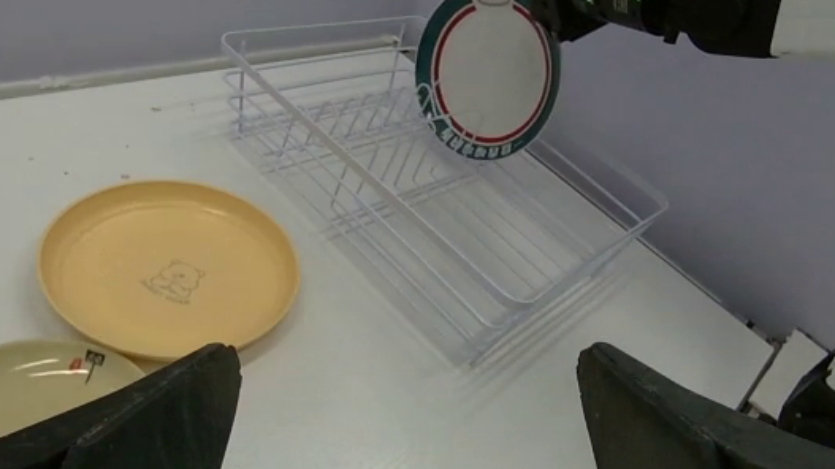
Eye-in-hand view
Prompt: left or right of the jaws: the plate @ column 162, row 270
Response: left

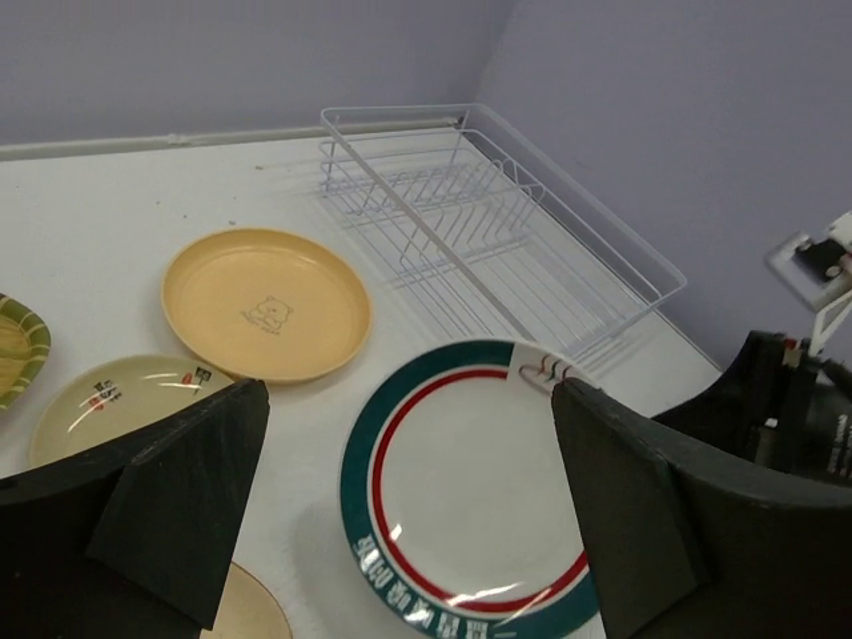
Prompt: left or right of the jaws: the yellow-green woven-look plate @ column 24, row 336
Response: left

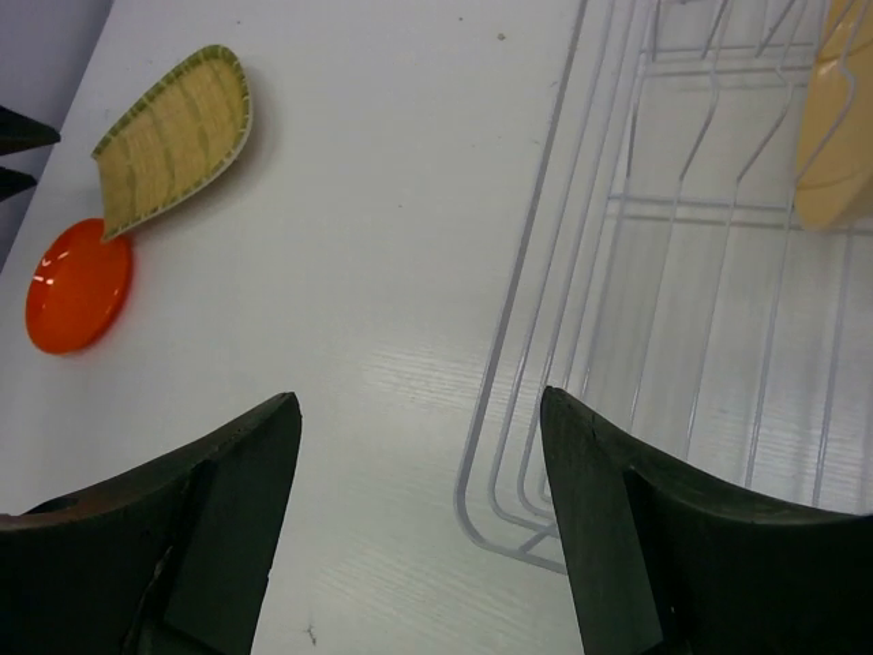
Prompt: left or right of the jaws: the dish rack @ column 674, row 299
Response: right

